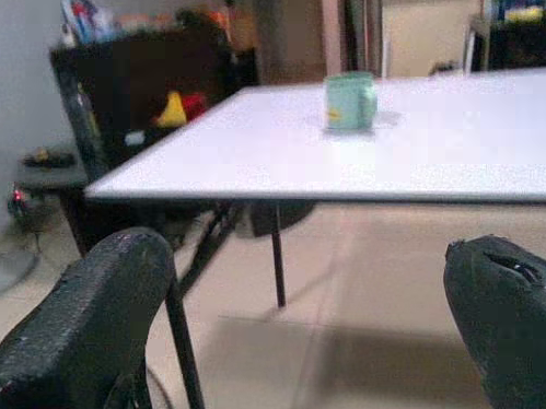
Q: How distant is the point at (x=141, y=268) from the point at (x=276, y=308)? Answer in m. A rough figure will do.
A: I get 1.27 meters.
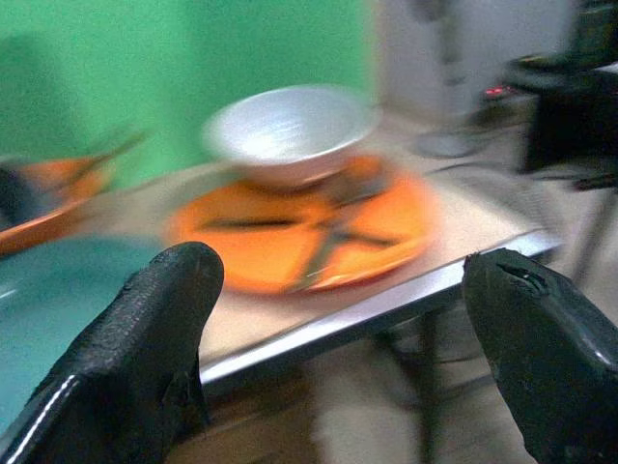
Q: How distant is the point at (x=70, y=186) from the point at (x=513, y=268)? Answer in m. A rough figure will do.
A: I get 0.47 meters.
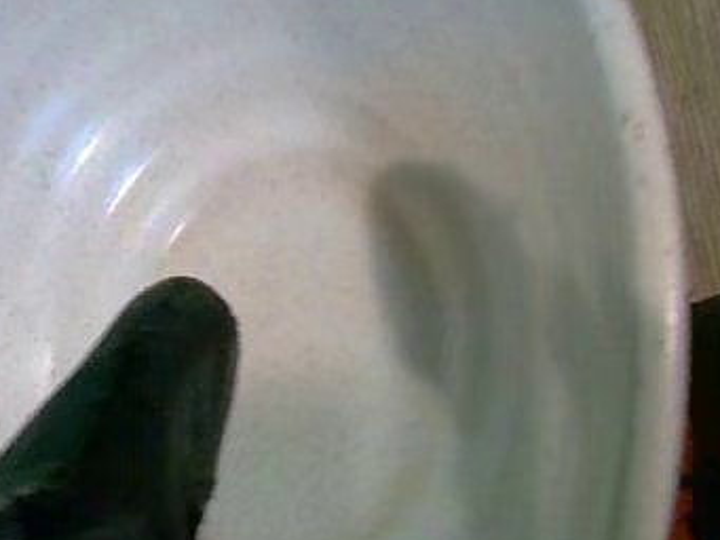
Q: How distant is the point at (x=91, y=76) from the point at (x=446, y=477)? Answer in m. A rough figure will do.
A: I get 0.10 meters.
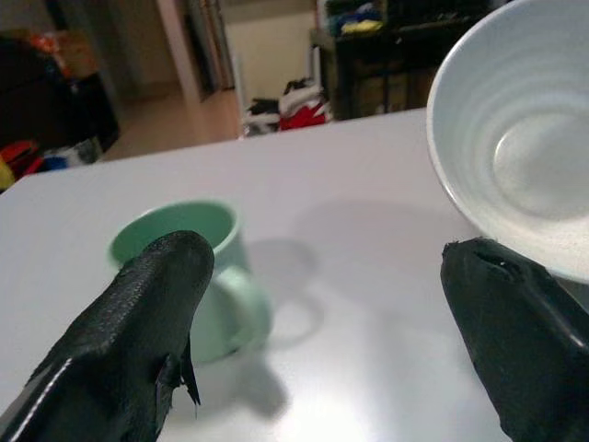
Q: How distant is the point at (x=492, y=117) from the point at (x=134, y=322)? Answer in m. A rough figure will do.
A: I get 0.22 meters.
